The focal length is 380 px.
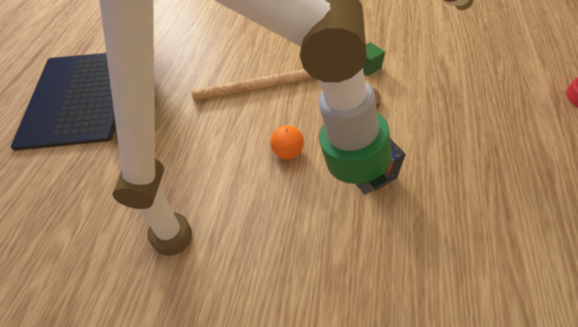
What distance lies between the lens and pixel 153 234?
0.644 m

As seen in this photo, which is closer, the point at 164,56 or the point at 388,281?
the point at 388,281

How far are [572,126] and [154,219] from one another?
2.865ft

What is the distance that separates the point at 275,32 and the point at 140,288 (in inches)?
19.79

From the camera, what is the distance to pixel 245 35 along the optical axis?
3.431 feet

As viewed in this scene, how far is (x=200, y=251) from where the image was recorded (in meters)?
0.660

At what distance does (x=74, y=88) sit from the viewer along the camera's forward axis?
2.977ft

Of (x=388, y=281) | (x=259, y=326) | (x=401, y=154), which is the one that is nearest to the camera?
(x=259, y=326)

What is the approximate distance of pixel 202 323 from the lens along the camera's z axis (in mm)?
588

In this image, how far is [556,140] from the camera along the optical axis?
0.795 metres

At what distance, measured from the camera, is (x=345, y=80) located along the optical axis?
0.324 m

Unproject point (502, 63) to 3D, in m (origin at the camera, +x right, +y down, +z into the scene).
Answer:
(0.537, -0.252, 0.950)

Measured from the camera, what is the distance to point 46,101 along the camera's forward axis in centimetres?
88.3

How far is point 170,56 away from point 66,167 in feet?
1.275

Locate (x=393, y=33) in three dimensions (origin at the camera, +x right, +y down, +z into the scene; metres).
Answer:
(0.288, -0.359, 1.038)

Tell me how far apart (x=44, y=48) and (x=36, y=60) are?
0.056 m

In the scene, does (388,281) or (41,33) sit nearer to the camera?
(388,281)
